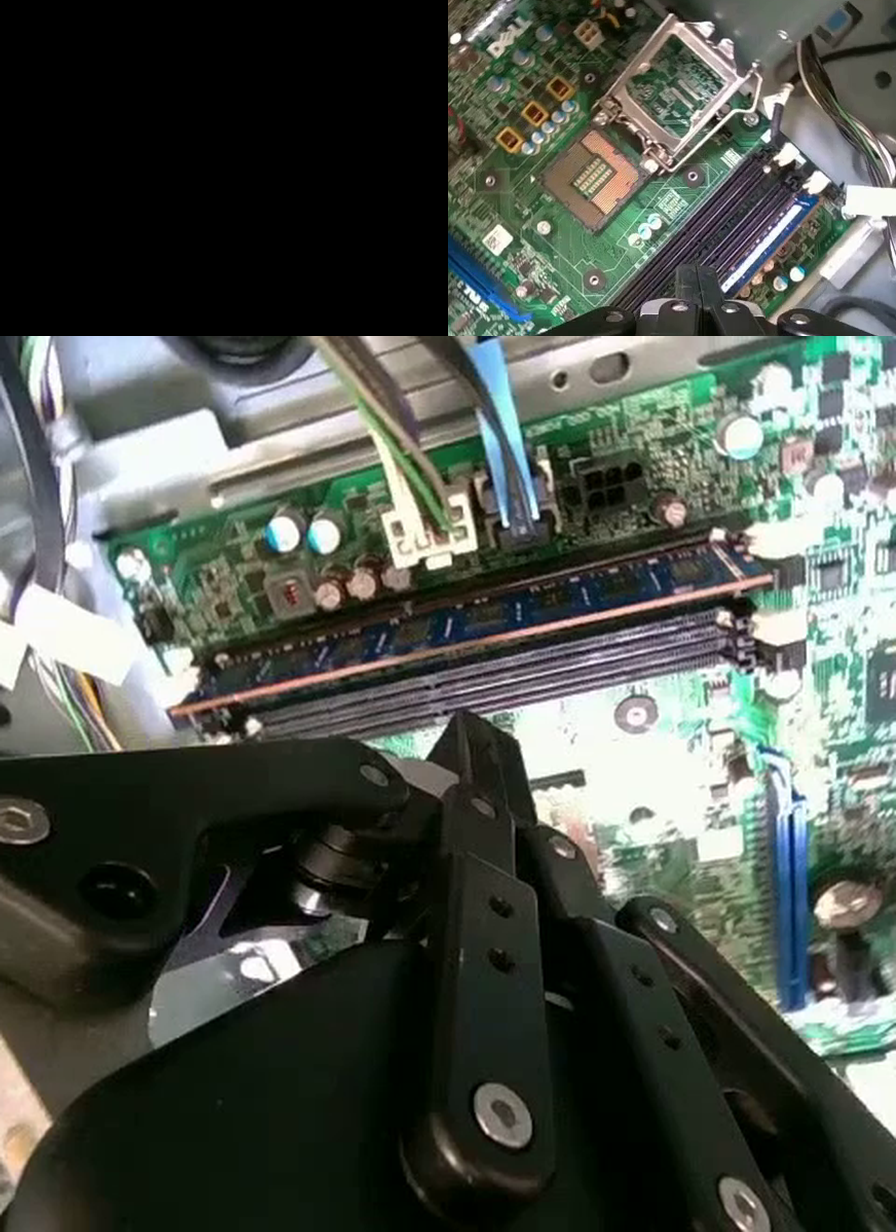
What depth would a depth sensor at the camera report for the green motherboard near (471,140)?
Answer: 8.1 inches
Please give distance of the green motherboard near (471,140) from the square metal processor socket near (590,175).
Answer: 2.5 inches
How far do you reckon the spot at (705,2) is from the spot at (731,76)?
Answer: 1.4 inches
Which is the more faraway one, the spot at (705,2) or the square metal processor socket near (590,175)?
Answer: the square metal processor socket near (590,175)
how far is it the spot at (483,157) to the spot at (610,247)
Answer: 3.2 inches
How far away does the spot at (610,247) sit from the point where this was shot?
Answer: 8.4 inches
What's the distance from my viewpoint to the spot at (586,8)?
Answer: 8.3 inches
